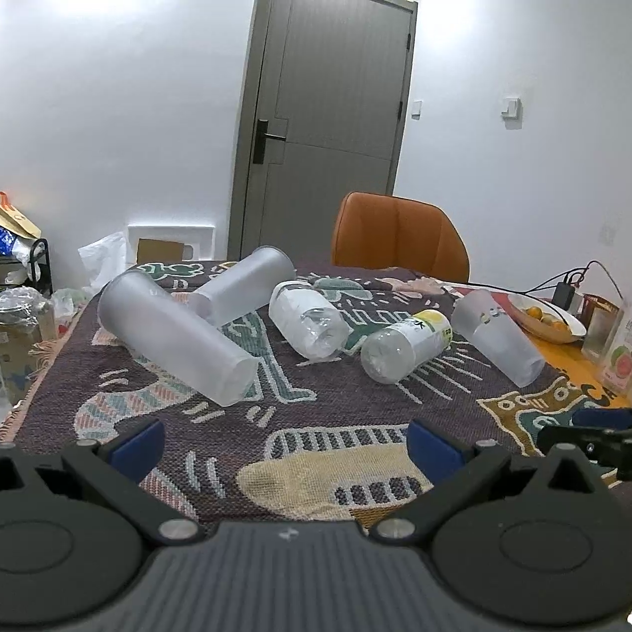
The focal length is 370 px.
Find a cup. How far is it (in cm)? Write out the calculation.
Position in the image: (135, 308)
Edge pixels: (157, 364), (195, 314)
Apparent span = √((195 − 157)² + (364 − 314)²) = 63 px
Real span ≈ 6.4 cm
Depth = focal length × real span / apparent span = 370 × 6.4 / 63 = 37.6 cm
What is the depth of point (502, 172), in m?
1.14
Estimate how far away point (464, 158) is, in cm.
134.8
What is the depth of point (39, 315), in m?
1.16
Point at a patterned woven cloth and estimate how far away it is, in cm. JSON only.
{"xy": [314, 441], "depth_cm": 32.3}
